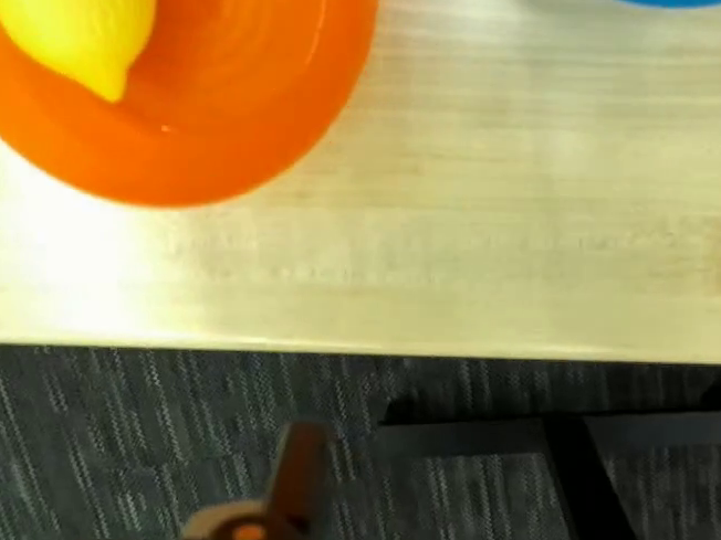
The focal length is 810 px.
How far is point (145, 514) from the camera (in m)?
1.480
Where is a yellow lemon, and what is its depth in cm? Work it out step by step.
Position in the image: (74, 20)
Edges: (7, 33), (149, 33)
Size in pixels = 149 - 7 = 142 px
True size: about 3.6 cm
Depth = focal length * true size / size in pixels = 810 * 3.6 / 142 = 20.5 cm
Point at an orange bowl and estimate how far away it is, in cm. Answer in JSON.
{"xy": [246, 129], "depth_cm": 24.1}
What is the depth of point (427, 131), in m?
0.263
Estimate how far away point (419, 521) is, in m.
1.462
